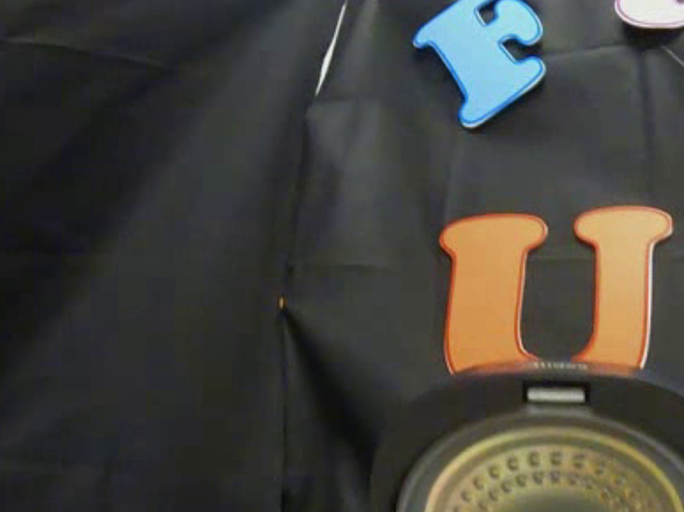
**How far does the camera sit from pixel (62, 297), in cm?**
72.4 centimetres

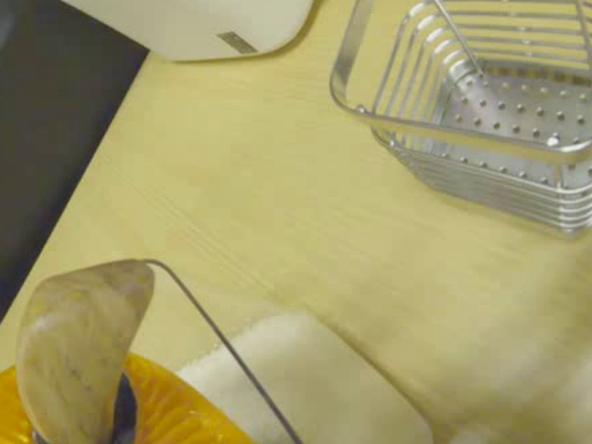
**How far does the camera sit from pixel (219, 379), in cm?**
27.5 centimetres

